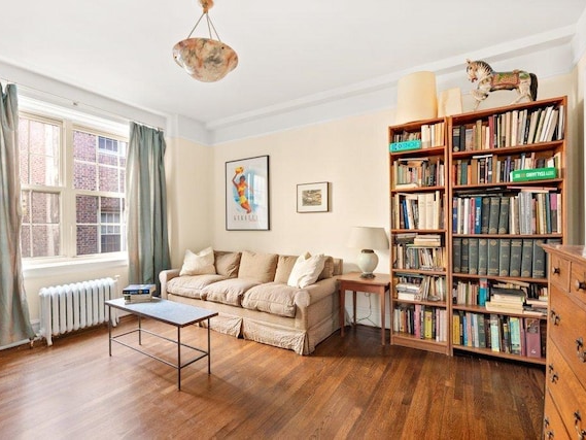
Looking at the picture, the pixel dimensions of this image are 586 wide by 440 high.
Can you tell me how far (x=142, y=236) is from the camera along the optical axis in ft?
13.0

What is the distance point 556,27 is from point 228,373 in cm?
382

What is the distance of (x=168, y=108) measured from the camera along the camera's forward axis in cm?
411

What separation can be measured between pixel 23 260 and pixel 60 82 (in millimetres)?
1935

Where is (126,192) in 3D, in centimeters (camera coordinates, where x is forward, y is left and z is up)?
(391, 217, 36)

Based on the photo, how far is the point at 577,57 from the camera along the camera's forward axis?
8.40 feet

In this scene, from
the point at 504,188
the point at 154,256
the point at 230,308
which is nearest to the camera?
the point at 504,188

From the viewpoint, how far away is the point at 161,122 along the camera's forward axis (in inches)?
171

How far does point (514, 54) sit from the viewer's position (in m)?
2.80

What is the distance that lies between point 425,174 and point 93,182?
3.83 m

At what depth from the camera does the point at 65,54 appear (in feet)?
8.90

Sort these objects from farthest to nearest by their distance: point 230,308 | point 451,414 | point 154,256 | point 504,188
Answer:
point 154,256, point 230,308, point 504,188, point 451,414

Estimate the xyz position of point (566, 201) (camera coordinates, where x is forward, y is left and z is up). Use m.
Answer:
(2.36, -2.04, 0.14)

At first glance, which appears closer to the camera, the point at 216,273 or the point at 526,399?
the point at 526,399

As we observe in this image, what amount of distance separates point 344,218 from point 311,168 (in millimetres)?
787

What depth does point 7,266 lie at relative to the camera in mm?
2754

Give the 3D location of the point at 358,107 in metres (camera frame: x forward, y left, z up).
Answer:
(3.61, -0.76, 1.31)

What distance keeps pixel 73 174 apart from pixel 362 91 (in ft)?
11.4

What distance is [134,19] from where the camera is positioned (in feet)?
7.46

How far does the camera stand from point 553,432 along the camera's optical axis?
1381 mm

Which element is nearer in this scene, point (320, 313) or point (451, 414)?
point (451, 414)

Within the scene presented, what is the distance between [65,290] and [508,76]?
4.57m
